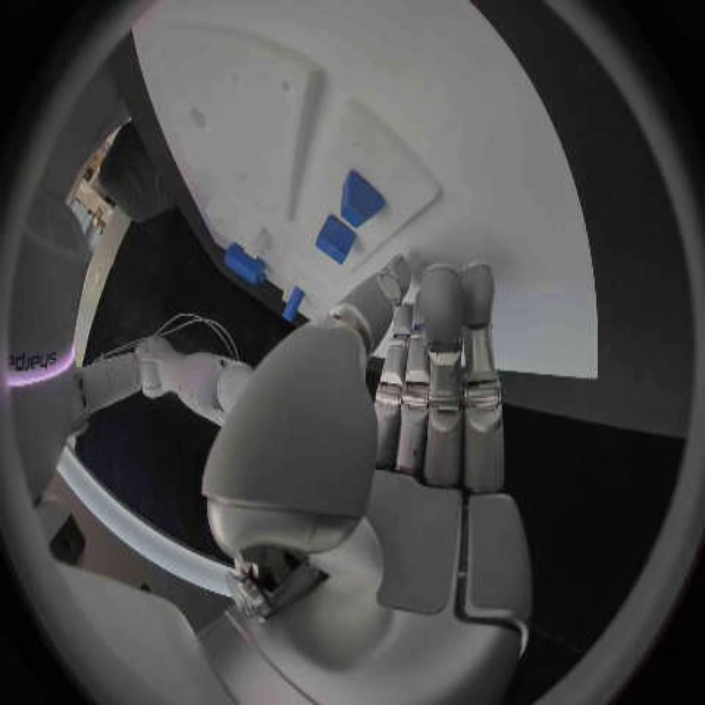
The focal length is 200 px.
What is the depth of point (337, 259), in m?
0.115
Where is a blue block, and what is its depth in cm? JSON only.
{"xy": [360, 201], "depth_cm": 7.8}
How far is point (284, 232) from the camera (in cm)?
15.8
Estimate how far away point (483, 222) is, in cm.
7.2
